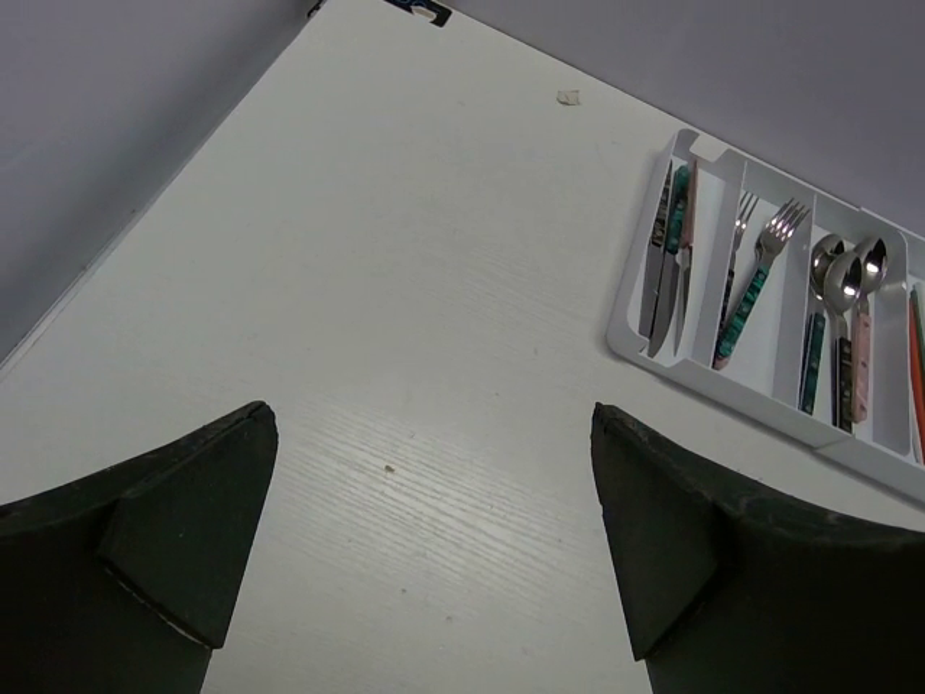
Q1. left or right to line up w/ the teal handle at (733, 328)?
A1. Right, judging by the image.

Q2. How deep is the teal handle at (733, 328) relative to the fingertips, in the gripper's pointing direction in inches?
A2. Roughly 9.8 inches ahead of the tips.

